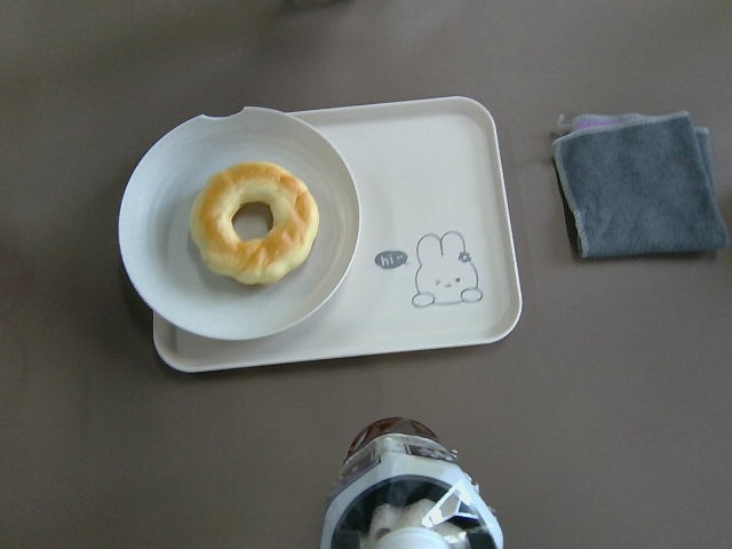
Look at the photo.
What's the straight distance from the surface at (609, 429) over to the surface at (685, 270)?
A: 22 centimetres
B: 10 centimetres
C: 15 centimetres
Answer:
C
What's the camera's distance to the surface at (524, 533)?
A: 70 centimetres
B: 41 centimetres
C: 24 centimetres
D: 14 centimetres
Answer:
B
the camera and the surface at (685, 270) less than 20 centimetres apart?
A: Yes
B: No
Answer:
B
What's the depth to the surface at (408, 17)?
A: 77 centimetres
B: 51 centimetres
C: 115 centimetres
Answer:
B
Say the depth of the surface at (609, 429).
A: 172 centimetres
B: 85 centimetres
C: 42 centimetres
Answer:
C
Give me the range from the camera to the surface at (707, 25).
A: 50 centimetres
B: 73 centimetres
Answer:
A
Where along the depth axis is the surface at (108, 376), counting from the camera?
A: 21 centimetres
B: 44 centimetres
C: 10 centimetres
Answer:
B
